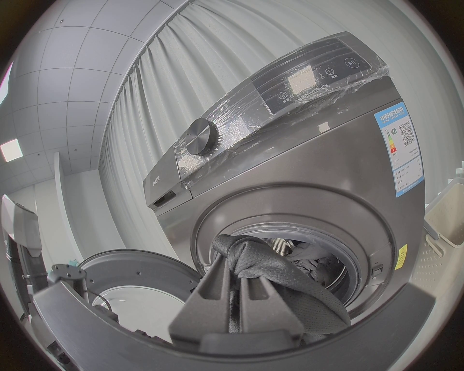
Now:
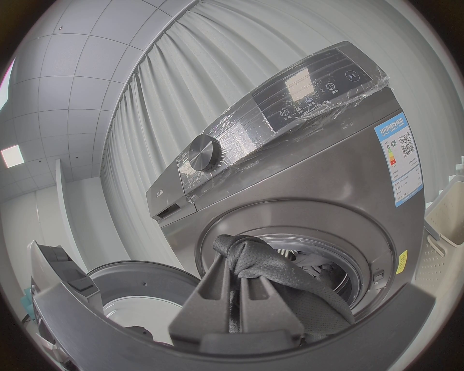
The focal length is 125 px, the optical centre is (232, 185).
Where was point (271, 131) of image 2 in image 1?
[269, 114]
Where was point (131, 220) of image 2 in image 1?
[129, 212]
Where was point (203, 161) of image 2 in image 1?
[199, 145]
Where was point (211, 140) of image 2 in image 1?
[208, 124]
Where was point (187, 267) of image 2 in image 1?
[182, 257]
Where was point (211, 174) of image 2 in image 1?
[207, 159]
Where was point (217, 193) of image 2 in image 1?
[214, 178]
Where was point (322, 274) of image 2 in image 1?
[319, 268]
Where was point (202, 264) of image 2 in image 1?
[197, 254]
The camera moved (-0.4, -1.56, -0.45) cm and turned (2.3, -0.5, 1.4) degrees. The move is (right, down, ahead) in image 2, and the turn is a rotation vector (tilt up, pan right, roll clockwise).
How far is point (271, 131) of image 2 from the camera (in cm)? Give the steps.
In image 1: (269, 114)
Lens distortion: too large to triangulate
Depth by eye ≈ 14.5 cm
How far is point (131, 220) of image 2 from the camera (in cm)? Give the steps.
In image 1: (129, 212)
Lens distortion: too large to triangulate
Depth by eye ≈ 171.2 cm
